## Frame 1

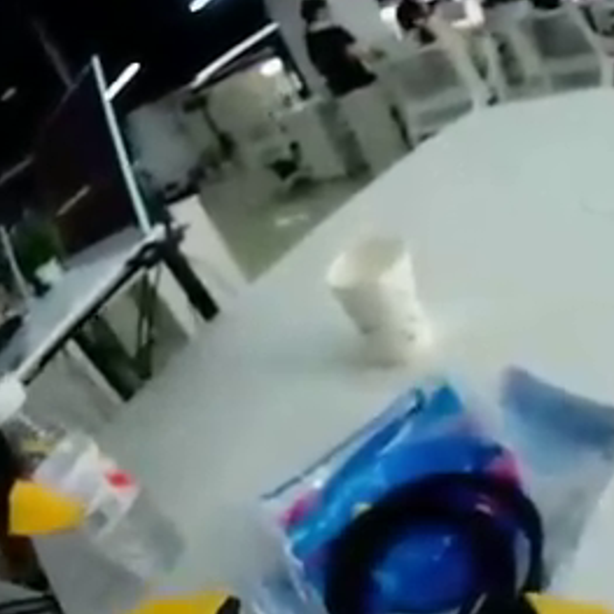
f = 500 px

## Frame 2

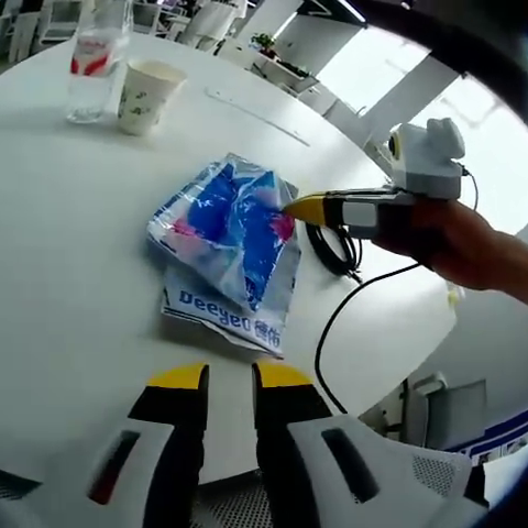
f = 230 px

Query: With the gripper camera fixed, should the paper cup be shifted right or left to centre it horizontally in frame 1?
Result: Left.
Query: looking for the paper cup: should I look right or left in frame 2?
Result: Left.
